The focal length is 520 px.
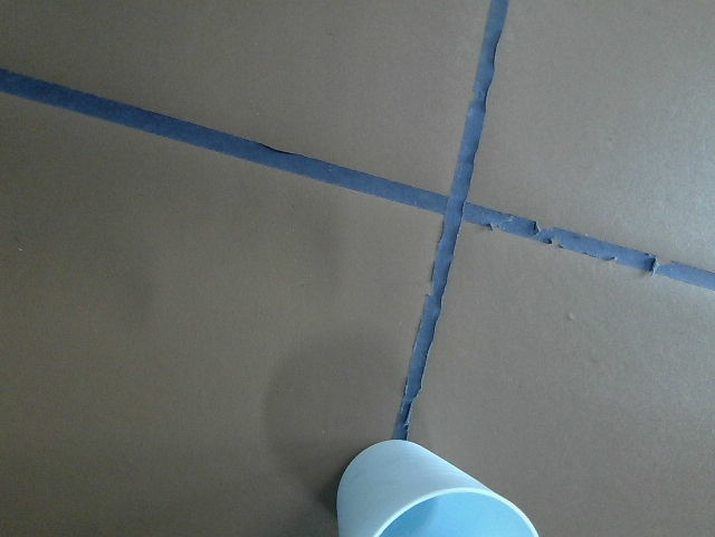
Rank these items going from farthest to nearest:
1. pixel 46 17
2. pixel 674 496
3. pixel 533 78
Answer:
pixel 674 496 → pixel 533 78 → pixel 46 17

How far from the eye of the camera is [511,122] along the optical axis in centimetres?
28.0

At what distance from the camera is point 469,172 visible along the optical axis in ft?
0.905

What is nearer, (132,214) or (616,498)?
(132,214)

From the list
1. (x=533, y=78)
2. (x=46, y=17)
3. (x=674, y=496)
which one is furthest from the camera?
(x=674, y=496)

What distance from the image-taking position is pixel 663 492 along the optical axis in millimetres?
306

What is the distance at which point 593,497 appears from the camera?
29.7cm

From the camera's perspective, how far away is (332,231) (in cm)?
26.2

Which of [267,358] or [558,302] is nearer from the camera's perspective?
[267,358]

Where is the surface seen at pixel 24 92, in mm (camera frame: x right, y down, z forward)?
(-150, -80, 232)

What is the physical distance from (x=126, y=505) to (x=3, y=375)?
8.2cm

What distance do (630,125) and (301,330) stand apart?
21.8 cm

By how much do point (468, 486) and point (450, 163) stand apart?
0.158m

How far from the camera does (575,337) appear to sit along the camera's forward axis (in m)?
0.291

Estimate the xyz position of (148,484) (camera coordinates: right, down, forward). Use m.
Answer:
(-0.100, 0.102, 0.247)

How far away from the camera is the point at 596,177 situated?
0.291m

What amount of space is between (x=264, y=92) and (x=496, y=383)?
193mm

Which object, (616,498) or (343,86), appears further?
(616,498)

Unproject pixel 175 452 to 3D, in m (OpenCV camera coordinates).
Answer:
(-0.087, 0.087, 0.250)

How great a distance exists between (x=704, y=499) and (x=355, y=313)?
0.245 meters

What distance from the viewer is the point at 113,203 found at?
24.1 centimetres

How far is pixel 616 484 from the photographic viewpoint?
0.982 ft

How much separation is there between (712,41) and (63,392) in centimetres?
40.0
